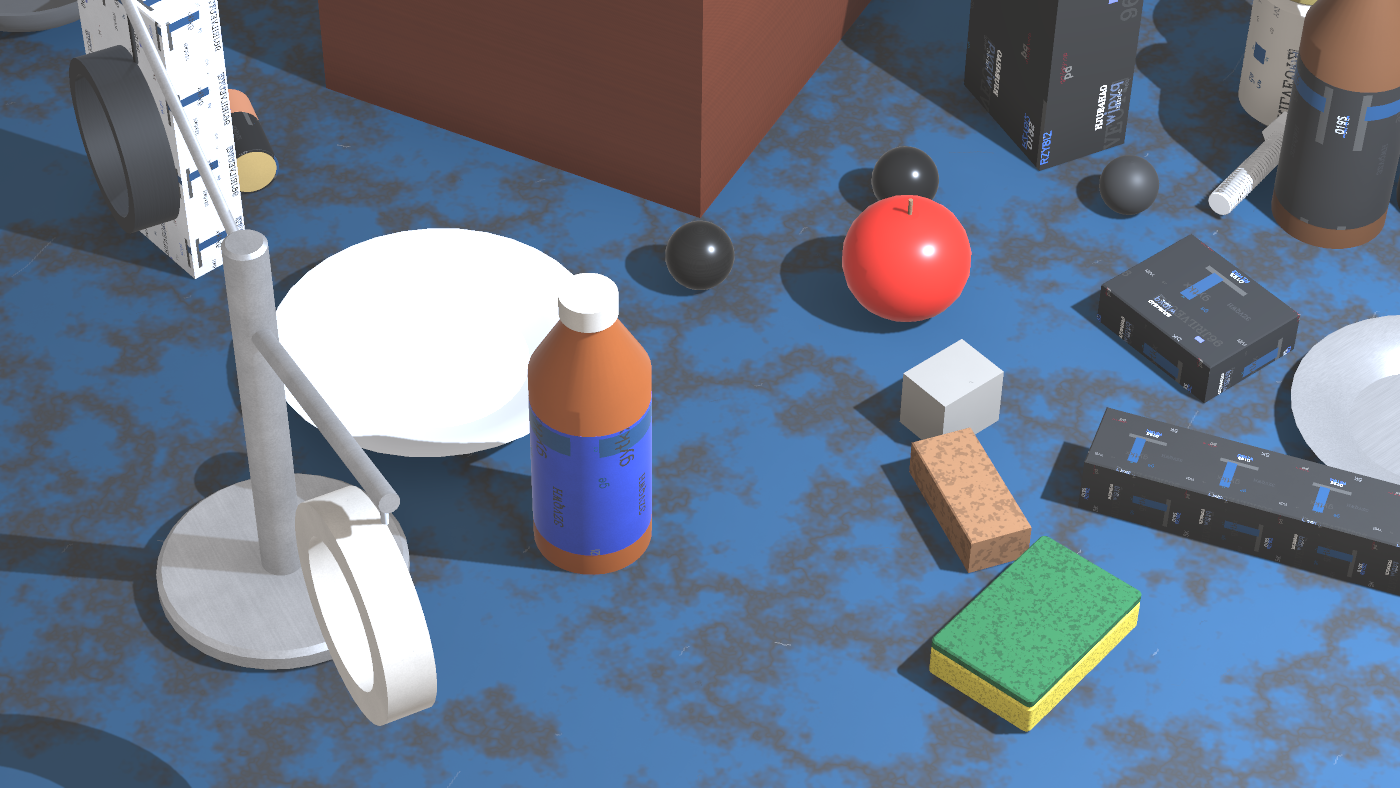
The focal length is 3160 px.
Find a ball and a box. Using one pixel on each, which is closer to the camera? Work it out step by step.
Ball: at (1129, 185), depth ≈ 185.3 cm
Box: at (969, 499), depth ≈ 167.6 cm
Compare the depths: 167.6 < 185.3
Answer: box
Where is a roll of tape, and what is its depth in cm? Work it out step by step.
Position in the image: (136, 133)
Edge pixels: (97, 51), (152, 226)
Span in the image = √((152 - 97)² + (226 - 51)²) = 183 px
Actual span ≈ 9.2 cm
Depth = focal length · actual span / span in the image = 3160 · 9.2 / 183 = 158.9 cm
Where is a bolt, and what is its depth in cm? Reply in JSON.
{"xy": [1250, 170], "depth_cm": 187.8}
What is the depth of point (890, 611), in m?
1.651
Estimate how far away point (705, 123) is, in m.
1.827
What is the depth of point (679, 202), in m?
1.872
